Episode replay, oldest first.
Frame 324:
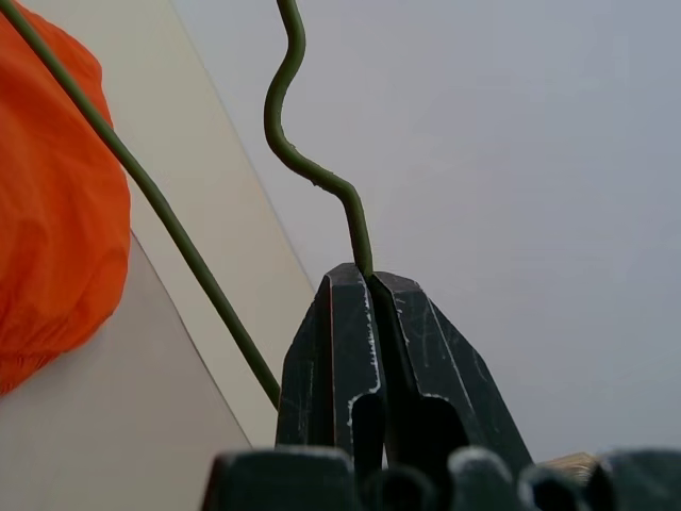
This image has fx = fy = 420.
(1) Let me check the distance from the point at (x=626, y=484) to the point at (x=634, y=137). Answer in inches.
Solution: Straight line: 24.4 inches.
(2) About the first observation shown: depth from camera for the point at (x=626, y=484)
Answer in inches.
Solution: 1.9 inches from the camera.
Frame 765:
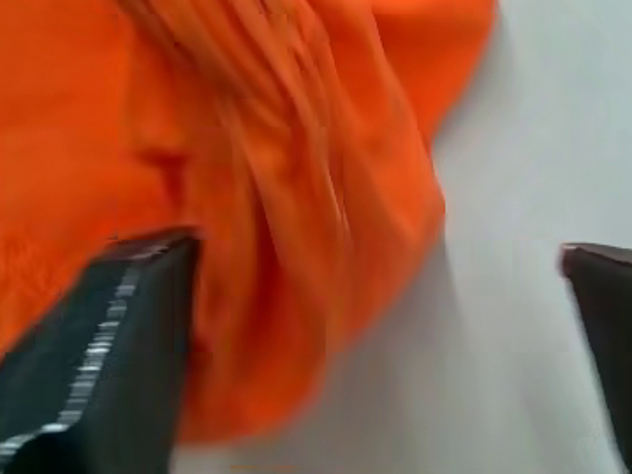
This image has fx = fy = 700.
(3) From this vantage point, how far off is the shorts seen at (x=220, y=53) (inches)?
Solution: Somewhere near 3.4 inches.
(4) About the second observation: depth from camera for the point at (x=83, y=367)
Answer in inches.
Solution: It's 2.5 inches away.
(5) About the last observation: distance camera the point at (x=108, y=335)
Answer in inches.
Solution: Roughly 2.6 inches.
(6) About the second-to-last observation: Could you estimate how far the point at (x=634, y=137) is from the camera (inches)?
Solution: 20.8 inches or so.
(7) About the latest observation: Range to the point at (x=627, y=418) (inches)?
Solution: 3.3 inches.
